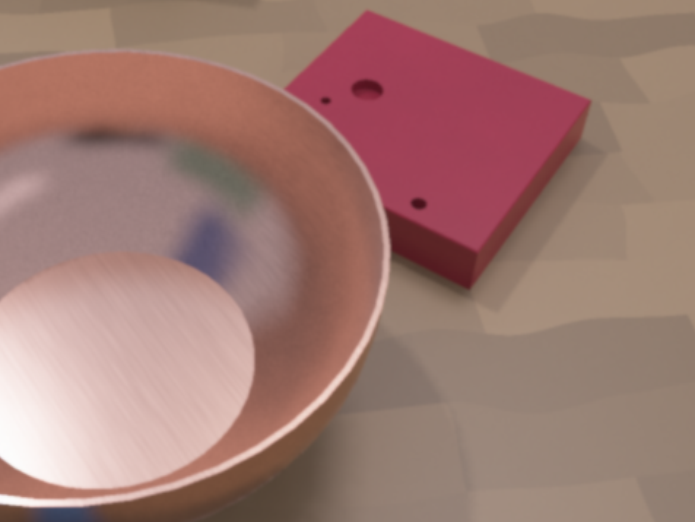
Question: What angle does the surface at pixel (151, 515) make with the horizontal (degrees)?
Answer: Around 84°.

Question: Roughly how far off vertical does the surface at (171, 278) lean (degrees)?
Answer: Around 90°.

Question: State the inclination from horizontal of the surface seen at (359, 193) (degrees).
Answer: Around 86°.

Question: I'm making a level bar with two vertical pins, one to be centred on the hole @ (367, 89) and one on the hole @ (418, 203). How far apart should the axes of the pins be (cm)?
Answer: Around 6 cm.

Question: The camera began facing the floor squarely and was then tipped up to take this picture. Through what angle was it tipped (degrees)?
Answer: Around 41°.

